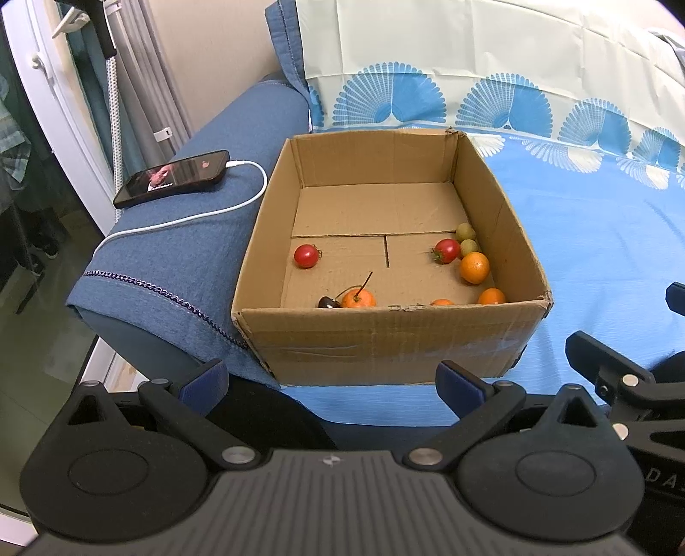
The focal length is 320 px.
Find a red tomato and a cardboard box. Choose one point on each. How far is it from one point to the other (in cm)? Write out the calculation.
Red tomato: pixel (448, 249), depth ≈ 38.8 cm
Cardboard box: pixel (374, 199), depth ≈ 50.2 cm
Gap across the image ≈ 12.3 cm
Depth gap = 50.2 - 38.8 = 11.4 cm
Total distance = √(gap across the image² + depth gap²) = √(12.3² + 11.4²) = 16.8 cm
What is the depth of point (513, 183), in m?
0.535
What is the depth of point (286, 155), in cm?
44.8
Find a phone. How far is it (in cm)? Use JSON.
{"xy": [198, 172], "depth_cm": 34.7}
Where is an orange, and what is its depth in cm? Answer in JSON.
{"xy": [474, 267], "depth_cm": 34.9}
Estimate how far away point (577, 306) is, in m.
0.353
